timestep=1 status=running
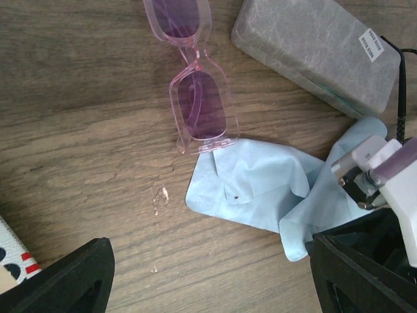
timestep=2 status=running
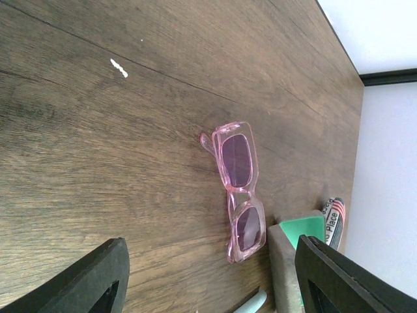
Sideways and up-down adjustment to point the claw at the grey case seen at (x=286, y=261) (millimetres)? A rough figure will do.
Right by 82 mm; down by 147 mm
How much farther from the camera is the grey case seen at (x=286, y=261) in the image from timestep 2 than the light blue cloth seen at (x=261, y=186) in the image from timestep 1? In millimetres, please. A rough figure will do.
43 mm
